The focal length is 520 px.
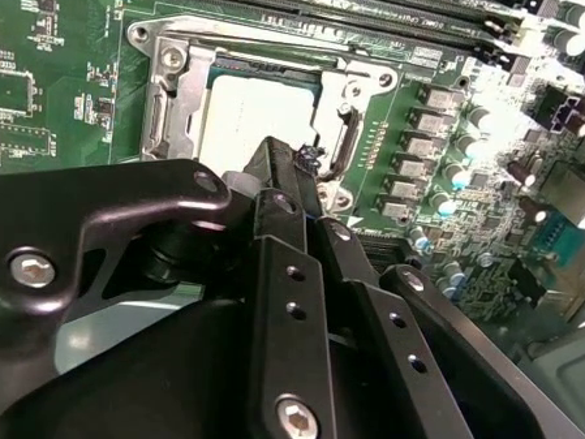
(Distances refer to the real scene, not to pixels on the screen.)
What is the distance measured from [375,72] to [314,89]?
2.5cm

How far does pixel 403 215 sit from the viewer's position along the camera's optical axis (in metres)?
0.240

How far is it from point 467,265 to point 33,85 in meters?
0.213

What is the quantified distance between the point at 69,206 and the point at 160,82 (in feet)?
0.374

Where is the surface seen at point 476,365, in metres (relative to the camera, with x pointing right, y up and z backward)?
(0.034, -0.027, -0.101)

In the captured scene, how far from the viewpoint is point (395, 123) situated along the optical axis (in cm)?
21.4

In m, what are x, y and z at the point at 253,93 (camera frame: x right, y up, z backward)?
(-0.015, 0.046, -0.188)

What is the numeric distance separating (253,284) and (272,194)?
3.8 cm

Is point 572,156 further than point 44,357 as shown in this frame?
Yes

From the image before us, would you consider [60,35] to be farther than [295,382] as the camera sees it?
Yes

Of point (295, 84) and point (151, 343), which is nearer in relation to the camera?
point (151, 343)

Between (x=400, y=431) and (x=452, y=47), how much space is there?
0.162 m

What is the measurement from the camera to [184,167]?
0.354 ft

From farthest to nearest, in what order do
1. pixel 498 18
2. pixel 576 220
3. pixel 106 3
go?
1. pixel 576 220
2. pixel 498 18
3. pixel 106 3

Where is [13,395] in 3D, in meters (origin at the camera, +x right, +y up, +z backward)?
(-0.035, -0.022, -0.062)

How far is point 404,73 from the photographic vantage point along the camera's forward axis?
20.3 cm

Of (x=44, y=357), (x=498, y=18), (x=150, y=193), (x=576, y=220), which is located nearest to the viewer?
(x=44, y=357)

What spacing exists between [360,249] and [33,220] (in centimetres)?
7.3

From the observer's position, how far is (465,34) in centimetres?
19.7

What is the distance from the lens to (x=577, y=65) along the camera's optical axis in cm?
21.4

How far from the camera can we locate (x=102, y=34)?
174 mm

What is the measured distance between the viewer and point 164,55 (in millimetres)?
177

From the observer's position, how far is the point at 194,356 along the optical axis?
0.250 ft
